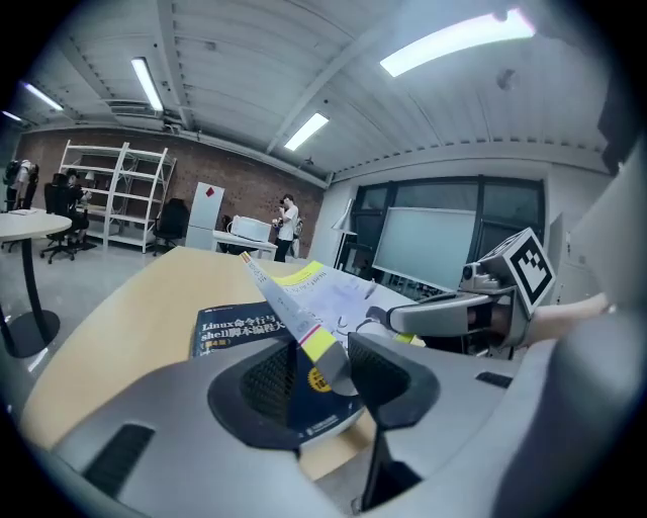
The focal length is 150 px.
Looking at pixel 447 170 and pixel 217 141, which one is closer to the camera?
pixel 447 170

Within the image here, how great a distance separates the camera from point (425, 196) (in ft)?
7.637

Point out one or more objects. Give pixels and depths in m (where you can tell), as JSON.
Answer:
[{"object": "tilted yellow-and-white book", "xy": [334, 292]}, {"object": "blue book", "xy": [235, 329], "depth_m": 0.205}]

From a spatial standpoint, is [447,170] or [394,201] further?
[394,201]

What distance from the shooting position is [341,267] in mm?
3647

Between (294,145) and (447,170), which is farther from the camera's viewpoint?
(294,145)

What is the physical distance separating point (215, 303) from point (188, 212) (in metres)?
3.579

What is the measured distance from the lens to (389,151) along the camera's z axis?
7.446ft

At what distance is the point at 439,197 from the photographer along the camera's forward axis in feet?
6.938

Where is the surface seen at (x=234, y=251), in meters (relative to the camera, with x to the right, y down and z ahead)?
(-1.876, -0.170, 2.986)

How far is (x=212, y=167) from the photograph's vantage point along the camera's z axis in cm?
269.5

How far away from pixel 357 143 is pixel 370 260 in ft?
7.421

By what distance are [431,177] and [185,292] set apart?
3.350 meters

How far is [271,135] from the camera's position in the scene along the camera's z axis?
252.7 centimetres

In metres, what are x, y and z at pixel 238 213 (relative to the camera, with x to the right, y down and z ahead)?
(-1.997, -1.080, 3.281)

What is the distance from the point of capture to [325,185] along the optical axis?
12.905ft

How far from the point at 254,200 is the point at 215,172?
1.122 meters

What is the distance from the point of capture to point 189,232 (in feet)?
7.657
